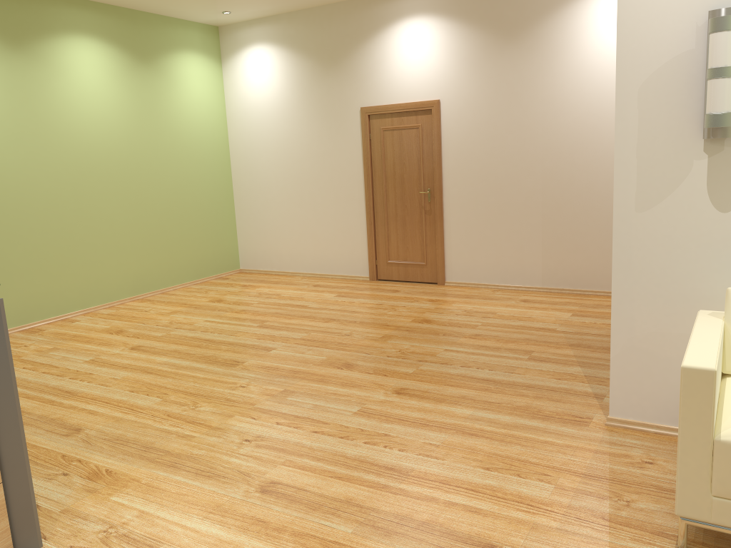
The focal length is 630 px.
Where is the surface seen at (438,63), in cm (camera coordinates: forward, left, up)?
(699, -81, 232)

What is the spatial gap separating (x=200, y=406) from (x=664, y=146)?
3116 mm

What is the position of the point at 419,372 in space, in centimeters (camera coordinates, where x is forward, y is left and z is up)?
(455, -39, -70)

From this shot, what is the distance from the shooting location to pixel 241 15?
791 centimetres

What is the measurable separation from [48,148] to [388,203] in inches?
148

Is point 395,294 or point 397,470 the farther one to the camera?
point 395,294

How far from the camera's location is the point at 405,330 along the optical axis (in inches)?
223

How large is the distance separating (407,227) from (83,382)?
13.5 feet

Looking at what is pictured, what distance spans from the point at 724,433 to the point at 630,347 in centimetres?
113

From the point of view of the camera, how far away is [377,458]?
10.8ft

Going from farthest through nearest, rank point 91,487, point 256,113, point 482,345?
point 256,113 > point 482,345 > point 91,487

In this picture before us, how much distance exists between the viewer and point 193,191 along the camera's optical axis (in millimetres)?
8242

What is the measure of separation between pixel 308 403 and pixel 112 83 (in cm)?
494

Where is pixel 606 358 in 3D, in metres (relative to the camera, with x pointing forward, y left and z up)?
(4.62, -1.76, -0.62)

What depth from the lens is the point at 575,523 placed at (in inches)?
104

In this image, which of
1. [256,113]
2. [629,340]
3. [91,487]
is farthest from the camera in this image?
[256,113]

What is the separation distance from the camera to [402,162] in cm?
745

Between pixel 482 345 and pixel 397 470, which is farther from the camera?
pixel 482 345

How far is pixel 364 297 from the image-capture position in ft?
23.1

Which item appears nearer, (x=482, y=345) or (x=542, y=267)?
(x=482, y=345)

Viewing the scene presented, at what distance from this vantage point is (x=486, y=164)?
273 inches

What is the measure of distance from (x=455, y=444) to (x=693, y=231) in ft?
5.33

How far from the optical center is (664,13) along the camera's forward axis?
303 centimetres
